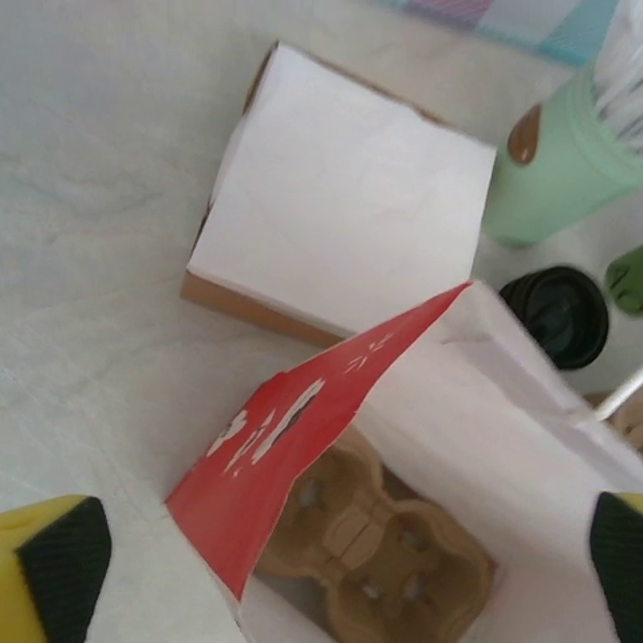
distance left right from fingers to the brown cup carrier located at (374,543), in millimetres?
right: 19 mm
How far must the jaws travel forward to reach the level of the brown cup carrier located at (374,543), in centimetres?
18.1 cm
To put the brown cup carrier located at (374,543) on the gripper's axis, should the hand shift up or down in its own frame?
down
